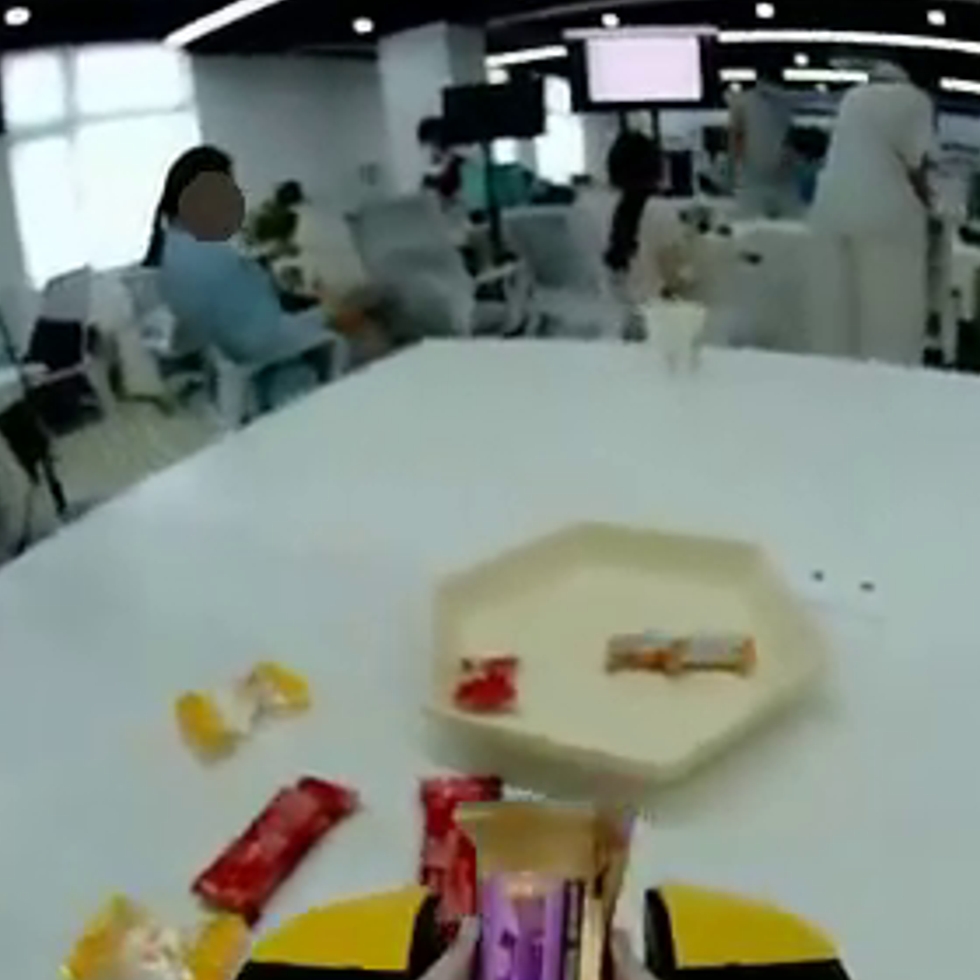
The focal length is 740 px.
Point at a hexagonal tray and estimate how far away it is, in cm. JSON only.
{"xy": [551, 600], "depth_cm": 45.4}
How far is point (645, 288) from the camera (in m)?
2.260
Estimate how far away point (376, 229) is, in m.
2.541
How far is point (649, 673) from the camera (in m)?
0.388
